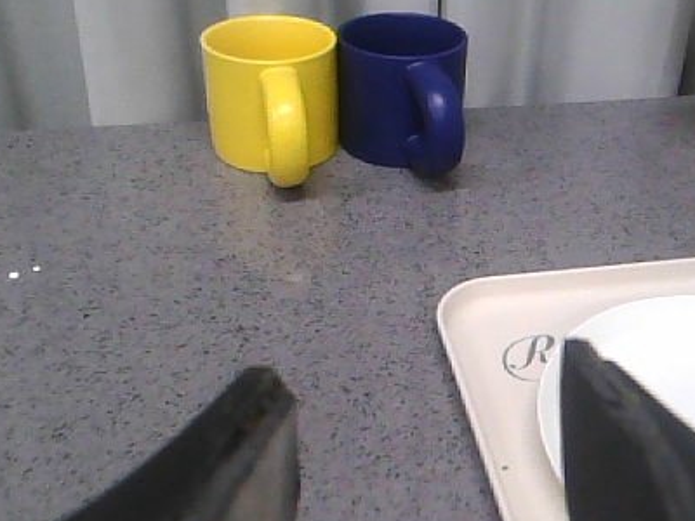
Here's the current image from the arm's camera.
Q: Along the viewing direction, how far away is the spot at pixel x=548, y=44?
(1) 65.1 centimetres
(2) 139.7 centimetres
A: 1
Q: Along the viewing direction, how far away is the spot at pixel x=619, y=63?
(1) 30.0 centimetres
(2) 140.2 centimetres
(3) 64.9 centimetres
A: 3
Q: Along the viewing direction, how far away is the spot at pixel x=614, y=205?
(1) 16.4 centimetres
(2) 29.5 centimetres
(3) 53.3 centimetres
(4) 9.1 centimetres
A: 3
Q: Along the viewing direction, how far away is the spot at pixel x=4, y=244?
(1) 35.6 centimetres
(2) 51.5 centimetres
(3) 24.6 centimetres
A: 2
Q: Along the viewing direction, how far away is the spot at pixel x=207, y=150?
(1) 60.9 centimetres
(2) 127.0 centimetres
(3) 264.8 centimetres
A: 1
Q: Along the viewing direction, how far away is the spot at pixel x=442, y=417?
(1) 12.3 centimetres
(2) 21.8 centimetres
(3) 38.5 centimetres
(4) 6.9 centimetres
A: 3
Q: I want to know how far the spot at pixel x=271, y=157 is from the camera.
(1) 107.0 centimetres
(2) 218.1 centimetres
(3) 52.5 centimetres
A: 3
Q: Give me the direct distance from the spot at pixel x=442, y=417 to the spot at pixel x=614, y=205.
(1) 40.1 centimetres
(2) 22.3 centimetres
A: 2
